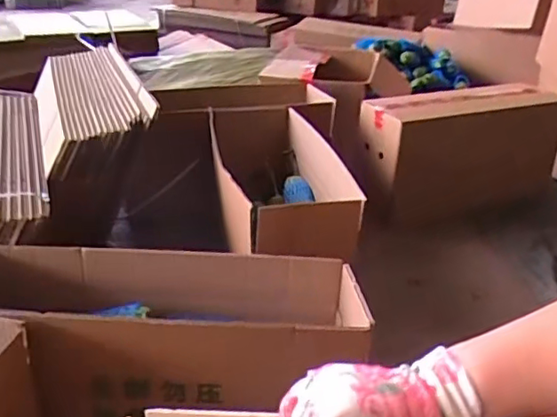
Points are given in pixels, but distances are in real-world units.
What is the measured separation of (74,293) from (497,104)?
3.318 ft

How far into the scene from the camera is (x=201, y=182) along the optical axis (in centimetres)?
130.0

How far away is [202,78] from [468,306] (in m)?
1.121

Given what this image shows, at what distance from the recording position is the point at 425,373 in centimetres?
39.0

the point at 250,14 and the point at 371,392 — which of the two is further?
the point at 250,14

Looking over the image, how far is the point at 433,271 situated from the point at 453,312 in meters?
0.090

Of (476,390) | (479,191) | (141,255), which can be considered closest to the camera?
(476,390)

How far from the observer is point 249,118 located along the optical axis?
1232 millimetres

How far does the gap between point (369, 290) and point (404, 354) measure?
0.433ft

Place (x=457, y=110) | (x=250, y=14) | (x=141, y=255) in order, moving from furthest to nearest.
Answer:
(x=250, y=14) > (x=457, y=110) > (x=141, y=255)

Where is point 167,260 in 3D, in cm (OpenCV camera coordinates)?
(-16.1, 7.6, 84.6)

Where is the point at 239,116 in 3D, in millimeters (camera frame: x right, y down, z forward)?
(-82, -192, 1222)

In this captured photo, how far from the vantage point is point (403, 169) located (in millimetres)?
1312

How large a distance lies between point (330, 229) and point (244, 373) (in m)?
0.271

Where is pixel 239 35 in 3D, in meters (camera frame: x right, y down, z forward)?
(-0.174, -0.764, 2.593)

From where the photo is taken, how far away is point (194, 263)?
2.784ft

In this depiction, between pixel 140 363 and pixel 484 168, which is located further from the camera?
pixel 484 168

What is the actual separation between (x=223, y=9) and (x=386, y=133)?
1593 mm

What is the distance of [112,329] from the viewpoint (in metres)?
0.695

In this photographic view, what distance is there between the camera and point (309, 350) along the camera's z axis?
28.56 inches

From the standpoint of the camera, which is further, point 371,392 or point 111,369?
point 111,369

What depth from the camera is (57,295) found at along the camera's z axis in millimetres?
840

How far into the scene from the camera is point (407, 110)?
129.3 cm
